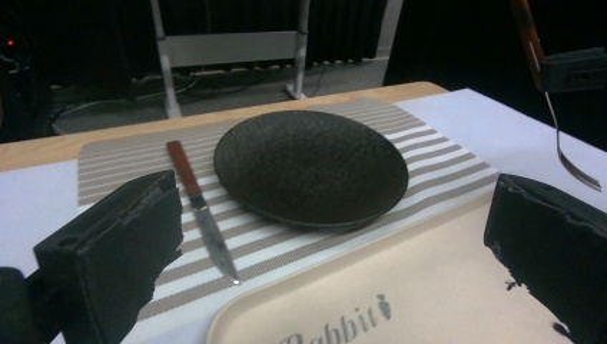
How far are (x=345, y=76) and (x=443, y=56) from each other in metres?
1.026

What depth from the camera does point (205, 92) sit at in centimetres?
190.5

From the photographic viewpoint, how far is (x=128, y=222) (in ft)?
0.222

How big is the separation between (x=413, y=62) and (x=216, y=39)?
0.983 m

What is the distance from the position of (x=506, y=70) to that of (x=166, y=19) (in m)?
1.596

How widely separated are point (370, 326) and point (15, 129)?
4.807 ft

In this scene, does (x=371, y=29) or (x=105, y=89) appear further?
(x=371, y=29)

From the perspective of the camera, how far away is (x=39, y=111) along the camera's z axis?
1.403 m

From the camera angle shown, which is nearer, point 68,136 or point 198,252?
point 198,252

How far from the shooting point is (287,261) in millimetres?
256

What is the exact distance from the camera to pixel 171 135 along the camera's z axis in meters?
0.398

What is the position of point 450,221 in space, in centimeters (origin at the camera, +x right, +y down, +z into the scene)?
(14.5, 4.8, 30.8)

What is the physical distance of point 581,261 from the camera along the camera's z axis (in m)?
0.063

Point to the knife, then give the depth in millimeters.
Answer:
[199,209], 287 millimeters

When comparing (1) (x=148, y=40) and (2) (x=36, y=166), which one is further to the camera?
(1) (x=148, y=40)

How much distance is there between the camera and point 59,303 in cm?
5.7

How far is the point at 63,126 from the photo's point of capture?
1.492 m

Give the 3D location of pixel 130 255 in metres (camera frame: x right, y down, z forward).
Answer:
(-0.038, 0.018, 0.068)
